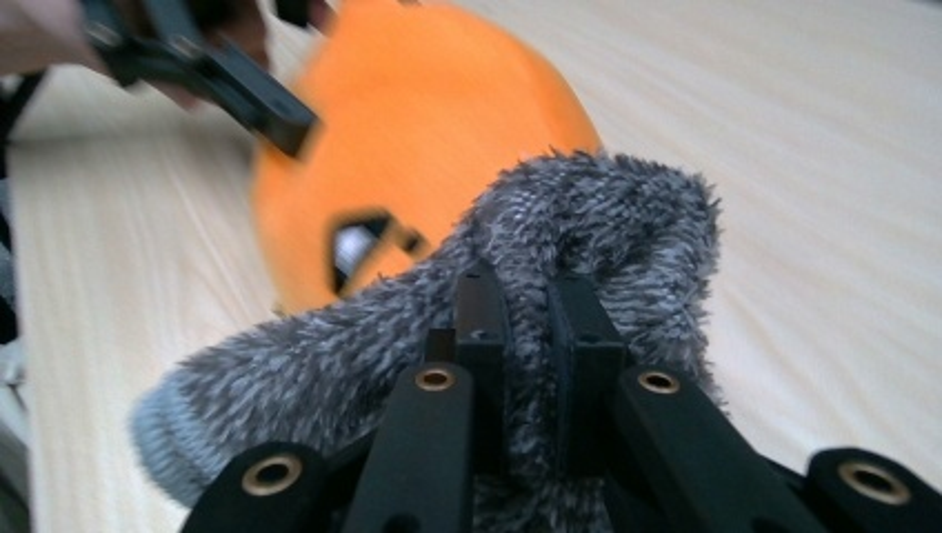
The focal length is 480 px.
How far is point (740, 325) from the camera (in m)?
0.192
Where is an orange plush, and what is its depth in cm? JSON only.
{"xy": [441, 101], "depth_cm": 15.2}
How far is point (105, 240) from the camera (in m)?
0.245
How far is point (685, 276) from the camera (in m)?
0.095
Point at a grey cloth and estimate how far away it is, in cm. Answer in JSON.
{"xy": [607, 216], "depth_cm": 9.9}
